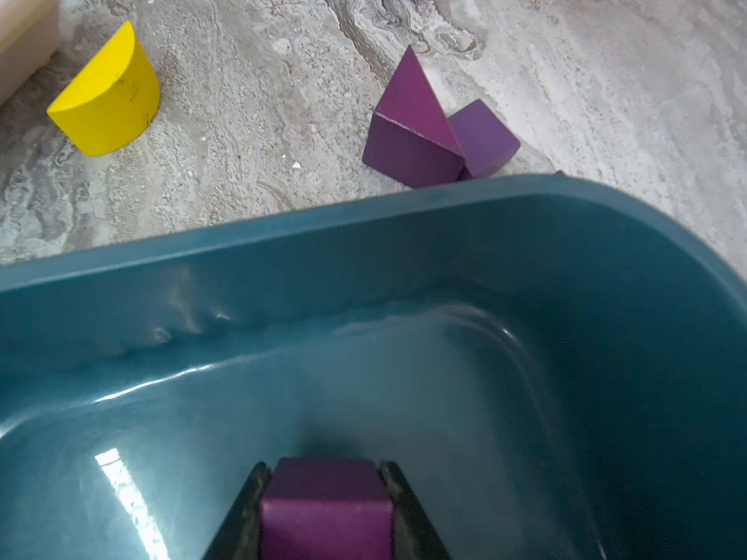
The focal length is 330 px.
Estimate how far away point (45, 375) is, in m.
0.112
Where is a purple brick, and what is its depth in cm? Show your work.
Position in the image: (303, 533)
Edges: (261, 526), (392, 526)
Apparent size = 392 - 261 = 131 px
Actual size ~ 2.7 cm
Distance = focal length * actual size / apparent size = 330 * 2.7 / 131 = 6.8 cm
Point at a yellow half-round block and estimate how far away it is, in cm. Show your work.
Position in the image: (105, 108)
Edges: (73, 141), (148, 61)
Apparent size = sqrt((148 - 73)**2 + (141 - 61)**2) = 110 px
Actual size ~ 4.7 cm
Distance = focal length * actual size / apparent size = 330 * 4.7 / 110 = 14.1 cm
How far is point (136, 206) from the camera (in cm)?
14.7
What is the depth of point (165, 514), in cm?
11.3
